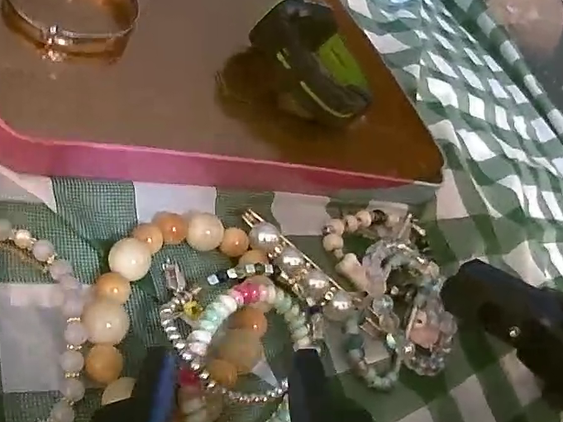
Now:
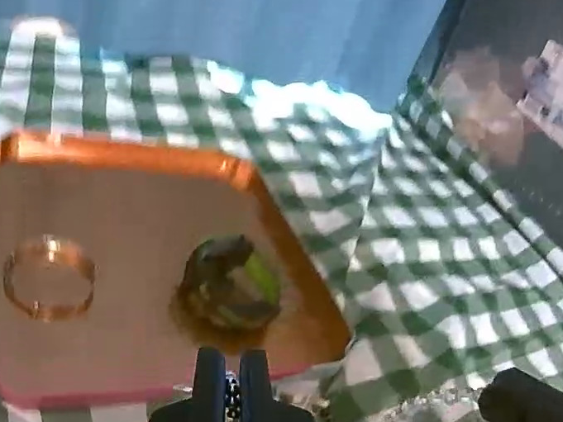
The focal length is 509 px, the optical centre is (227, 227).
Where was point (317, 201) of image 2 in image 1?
[368, 21]
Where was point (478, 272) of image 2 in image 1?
[515, 145]
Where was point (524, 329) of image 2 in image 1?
[560, 215]
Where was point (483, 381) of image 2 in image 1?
[539, 255]
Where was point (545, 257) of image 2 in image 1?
out of view
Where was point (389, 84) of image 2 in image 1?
out of view
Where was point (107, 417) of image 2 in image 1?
[159, 199]
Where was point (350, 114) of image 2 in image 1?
out of view
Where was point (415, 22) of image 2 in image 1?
out of view
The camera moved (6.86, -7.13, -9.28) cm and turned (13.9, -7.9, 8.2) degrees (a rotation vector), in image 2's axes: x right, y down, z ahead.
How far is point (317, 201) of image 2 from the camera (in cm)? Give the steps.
Match in image 1: (368, 21)
Lens distortion: too large to triangulate
Depth by eye: about 51.2 cm
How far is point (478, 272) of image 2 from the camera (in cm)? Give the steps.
Match in image 1: (515, 145)
Lens distortion: too large to triangulate
Depth by eye: about 51.0 cm
